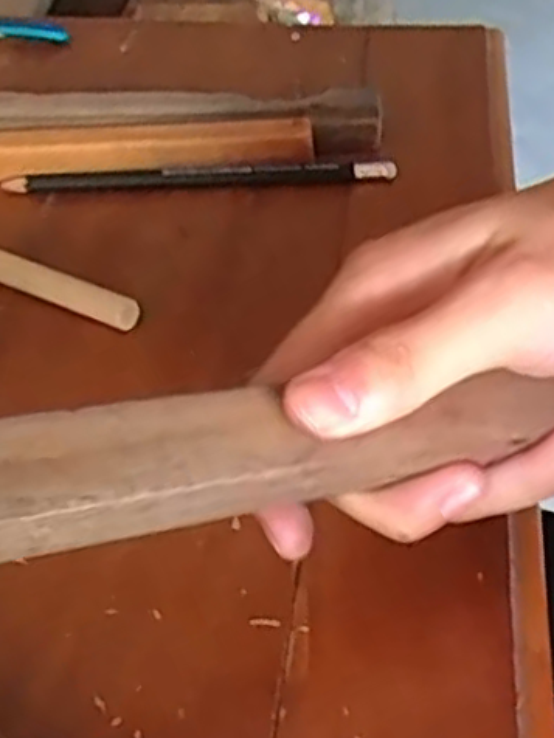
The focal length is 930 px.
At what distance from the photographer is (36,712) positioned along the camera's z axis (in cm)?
25.2

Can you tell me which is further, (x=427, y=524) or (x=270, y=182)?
(x=270, y=182)

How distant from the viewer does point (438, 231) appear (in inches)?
9.56

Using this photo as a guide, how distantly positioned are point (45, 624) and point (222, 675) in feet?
0.184

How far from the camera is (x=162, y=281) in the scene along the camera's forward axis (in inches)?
15.39

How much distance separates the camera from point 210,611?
27.3cm

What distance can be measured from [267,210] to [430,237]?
0.646 ft

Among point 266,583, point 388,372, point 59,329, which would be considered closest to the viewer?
point 388,372

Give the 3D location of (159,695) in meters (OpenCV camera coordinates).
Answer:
(-0.033, 0.092, 0.254)

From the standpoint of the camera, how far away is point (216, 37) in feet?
1.855

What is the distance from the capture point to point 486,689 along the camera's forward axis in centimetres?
24.8

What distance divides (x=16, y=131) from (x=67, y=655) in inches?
10.83

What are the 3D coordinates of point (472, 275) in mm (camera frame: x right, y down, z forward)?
(48, -22, 231)

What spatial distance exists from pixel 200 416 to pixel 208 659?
83 mm

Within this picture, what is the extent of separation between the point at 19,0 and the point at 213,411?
1609mm

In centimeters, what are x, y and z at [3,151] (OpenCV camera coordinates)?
(-12.2, -9.5, 45.0)

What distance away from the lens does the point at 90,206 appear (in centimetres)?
44.2

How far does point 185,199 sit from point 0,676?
0.245 metres

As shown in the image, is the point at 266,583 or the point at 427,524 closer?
the point at 427,524

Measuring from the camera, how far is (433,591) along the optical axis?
274 mm

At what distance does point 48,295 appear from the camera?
15.29 inches

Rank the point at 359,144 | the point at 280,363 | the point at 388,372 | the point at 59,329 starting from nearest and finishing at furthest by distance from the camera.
the point at 388,372, the point at 280,363, the point at 59,329, the point at 359,144
